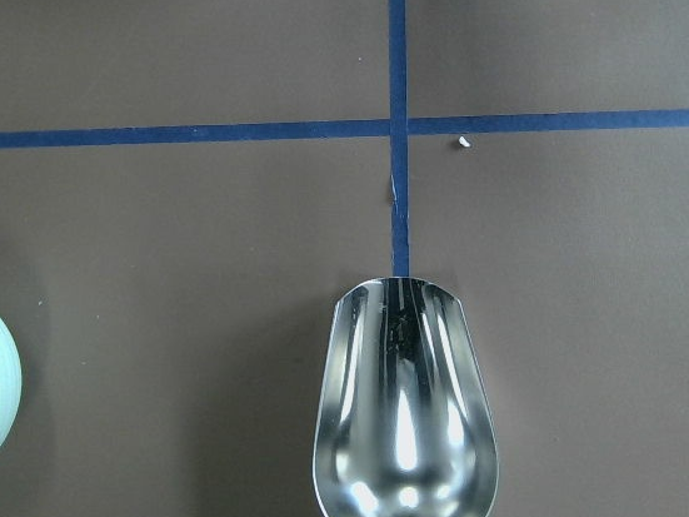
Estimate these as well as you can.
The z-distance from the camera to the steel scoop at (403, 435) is 31.3 centimetres.
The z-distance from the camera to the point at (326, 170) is 34.5 centimetres.
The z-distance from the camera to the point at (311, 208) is 34.6 centimetres.
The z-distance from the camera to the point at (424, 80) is 33.9 centimetres.
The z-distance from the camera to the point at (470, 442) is 31.1 centimetres.
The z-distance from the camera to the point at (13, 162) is 36.1 centimetres.
